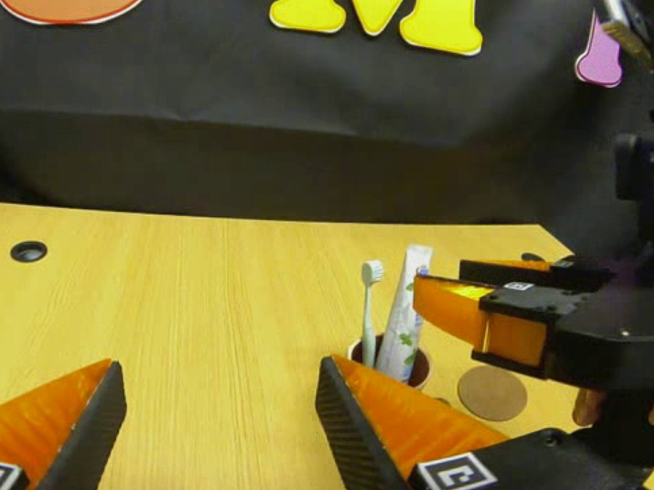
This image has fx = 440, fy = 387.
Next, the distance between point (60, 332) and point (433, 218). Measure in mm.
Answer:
628 millimetres
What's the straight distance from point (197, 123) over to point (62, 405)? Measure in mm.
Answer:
550 millimetres
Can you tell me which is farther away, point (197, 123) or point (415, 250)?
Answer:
point (197, 123)
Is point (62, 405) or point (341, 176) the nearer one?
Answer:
point (62, 405)
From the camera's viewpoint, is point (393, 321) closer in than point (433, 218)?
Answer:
yes
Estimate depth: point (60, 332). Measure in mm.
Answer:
378 millimetres
